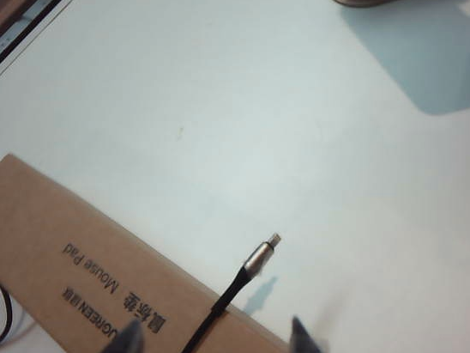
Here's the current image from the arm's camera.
(1) Find a cardboard box. Give the pixel, then the depth in m. Not visible? Then just say null.
Solution: (101, 288), 0.22m
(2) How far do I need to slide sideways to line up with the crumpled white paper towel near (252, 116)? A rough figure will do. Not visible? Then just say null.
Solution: null
